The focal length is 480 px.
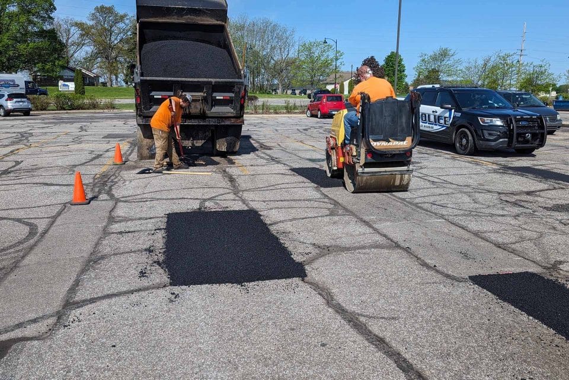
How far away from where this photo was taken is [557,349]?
315 centimetres

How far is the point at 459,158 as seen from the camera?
12.0 meters

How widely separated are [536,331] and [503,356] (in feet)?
1.64

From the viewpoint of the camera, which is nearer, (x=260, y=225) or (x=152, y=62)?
(x=260, y=225)

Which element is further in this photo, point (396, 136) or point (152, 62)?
point (152, 62)

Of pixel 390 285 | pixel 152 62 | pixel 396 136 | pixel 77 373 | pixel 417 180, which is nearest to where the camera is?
pixel 77 373

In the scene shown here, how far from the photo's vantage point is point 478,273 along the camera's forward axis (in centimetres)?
445

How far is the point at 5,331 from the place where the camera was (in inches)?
133

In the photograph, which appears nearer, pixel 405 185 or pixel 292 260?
pixel 292 260

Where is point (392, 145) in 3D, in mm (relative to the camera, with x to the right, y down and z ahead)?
(1608, -669, 7152)

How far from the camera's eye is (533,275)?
4.40m

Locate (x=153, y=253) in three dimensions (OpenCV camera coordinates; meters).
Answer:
(-1.36, 0.66, 4.94)

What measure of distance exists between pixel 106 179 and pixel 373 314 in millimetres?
6813

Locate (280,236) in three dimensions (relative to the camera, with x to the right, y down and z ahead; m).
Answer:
(-0.04, 0.54, 5.52)

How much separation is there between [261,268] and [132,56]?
176ft

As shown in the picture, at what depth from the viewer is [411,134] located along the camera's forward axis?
7.20m

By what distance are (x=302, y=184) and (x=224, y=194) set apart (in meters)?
1.52

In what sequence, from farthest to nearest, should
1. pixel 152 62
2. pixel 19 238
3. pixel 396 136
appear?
pixel 152 62 > pixel 396 136 > pixel 19 238

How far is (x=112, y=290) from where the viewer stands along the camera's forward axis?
4.07 meters

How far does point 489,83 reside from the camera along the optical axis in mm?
49531

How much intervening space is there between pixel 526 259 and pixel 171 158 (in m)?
7.07

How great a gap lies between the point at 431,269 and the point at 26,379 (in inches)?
134

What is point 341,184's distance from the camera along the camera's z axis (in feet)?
27.8
